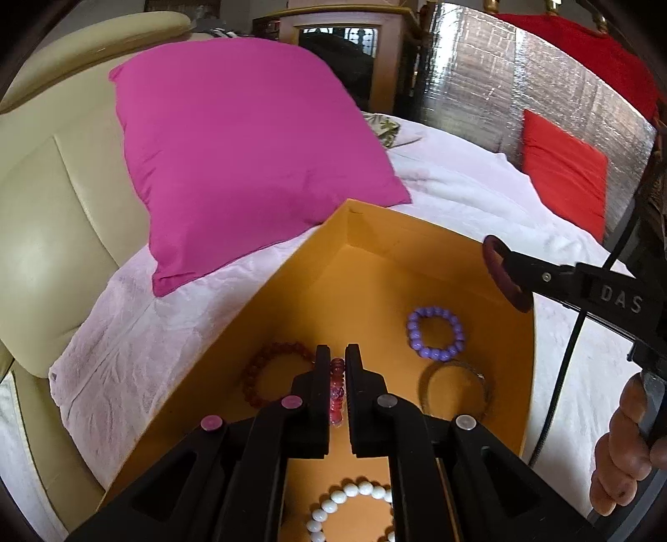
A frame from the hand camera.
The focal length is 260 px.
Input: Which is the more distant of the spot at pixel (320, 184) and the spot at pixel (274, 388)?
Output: The spot at pixel (320, 184).
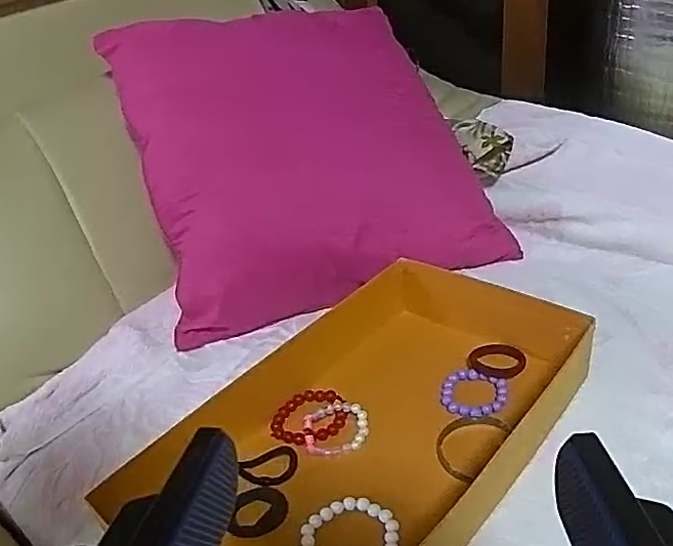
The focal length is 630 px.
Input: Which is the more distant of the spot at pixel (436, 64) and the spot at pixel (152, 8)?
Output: The spot at pixel (436, 64).
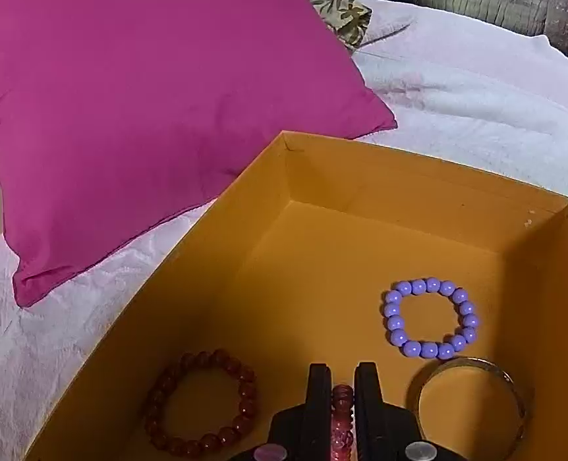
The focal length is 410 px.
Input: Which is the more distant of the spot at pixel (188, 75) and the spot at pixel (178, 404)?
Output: The spot at pixel (188, 75).
